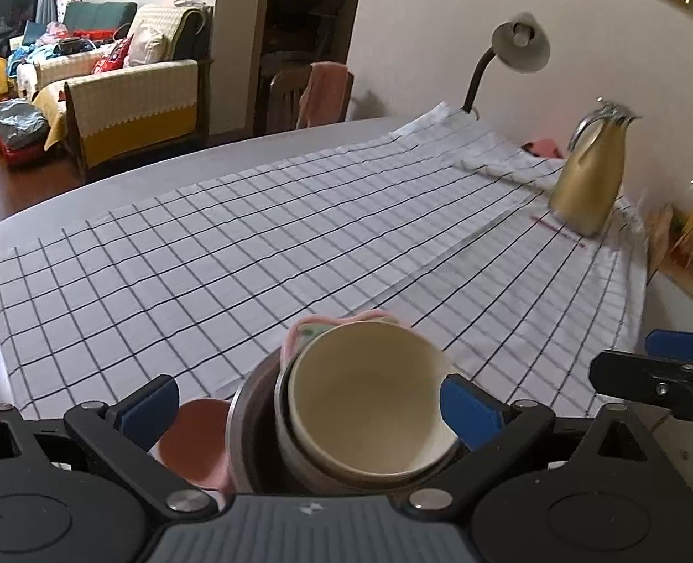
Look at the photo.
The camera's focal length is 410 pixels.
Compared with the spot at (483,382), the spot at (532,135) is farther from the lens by 704 millimetres.
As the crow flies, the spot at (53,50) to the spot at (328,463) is 3144 millimetres.
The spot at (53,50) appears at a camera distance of 1976 millimetres.
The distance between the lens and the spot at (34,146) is 1843 millimetres.
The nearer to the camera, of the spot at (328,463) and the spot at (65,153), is the spot at (328,463).
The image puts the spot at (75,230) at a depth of 490 millimetres.
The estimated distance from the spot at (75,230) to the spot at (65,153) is 2188 millimetres.
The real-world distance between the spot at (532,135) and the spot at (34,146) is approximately 2543 millimetres.
